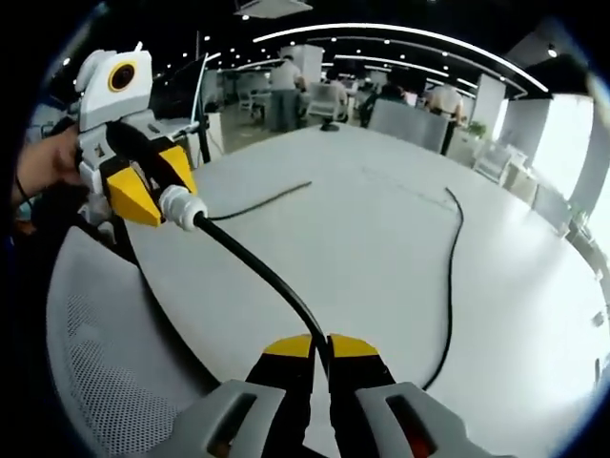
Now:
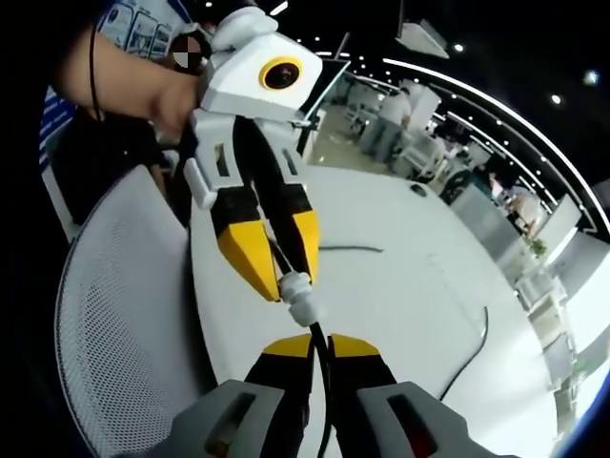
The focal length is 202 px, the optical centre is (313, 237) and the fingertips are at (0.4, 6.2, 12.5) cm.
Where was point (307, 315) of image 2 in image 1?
[182, 211]
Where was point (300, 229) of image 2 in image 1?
[167, 159]
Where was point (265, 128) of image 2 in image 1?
[129, 120]
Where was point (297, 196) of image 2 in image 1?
[161, 143]
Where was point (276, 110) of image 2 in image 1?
[132, 102]
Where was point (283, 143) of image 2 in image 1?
[146, 121]
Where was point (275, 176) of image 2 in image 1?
[142, 141]
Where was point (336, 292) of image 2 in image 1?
[280, 236]
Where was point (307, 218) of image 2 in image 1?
[172, 151]
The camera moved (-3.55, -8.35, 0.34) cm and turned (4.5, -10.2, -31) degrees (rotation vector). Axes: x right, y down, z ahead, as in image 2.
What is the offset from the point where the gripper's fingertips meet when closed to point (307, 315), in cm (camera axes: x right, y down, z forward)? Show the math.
Match in image 1: (182, 211)
Lens distortion: too large to triangulate
Estimated depth ≈ 10.9 cm
Right of the camera ≈ -0.4 cm
Down from the camera ≈ 4.4 cm
From the fingertips = (right, down, depth) - fingertips = (-0.4, 4.4, 10.9) - (0.4, 6.2, 12.5) = (-0.8, -1.8, -1.6) cm
Between the fingers? maybe
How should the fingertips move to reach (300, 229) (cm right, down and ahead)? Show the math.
Match in image 1: (167, 159)
Lens distortion: too large to triangulate
Estimated depth ≈ 13.1 cm
Right of the camera = (x - centre x) · depth / focal length = (300 - 313) · 13.1 / 202 = -0.8 cm
Down from the camera = (y - centre y) · depth / focal length = (229 - 237) · 13.1 / 202 = -0.5 cm
From the fingertips = (right, down, depth) - fingertips = (-0.8, -0.5, 13.1) - (0.4, 6.2, 12.5) = (-1.2, -6.7, 0.6) cm
Between the fingers? no
